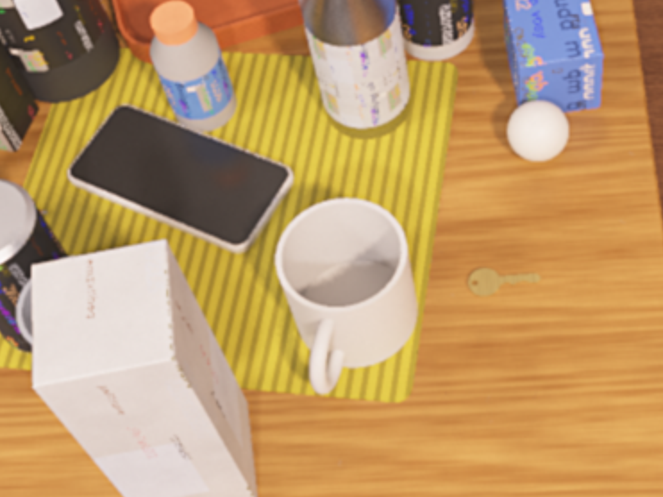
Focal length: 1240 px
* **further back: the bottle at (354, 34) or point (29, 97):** point (29, 97)
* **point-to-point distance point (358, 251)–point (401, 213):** 5.1 centimeters
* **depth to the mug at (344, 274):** 85.0 centimeters
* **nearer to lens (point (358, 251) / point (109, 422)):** point (109, 422)
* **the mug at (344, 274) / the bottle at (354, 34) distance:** 16.3 centimeters
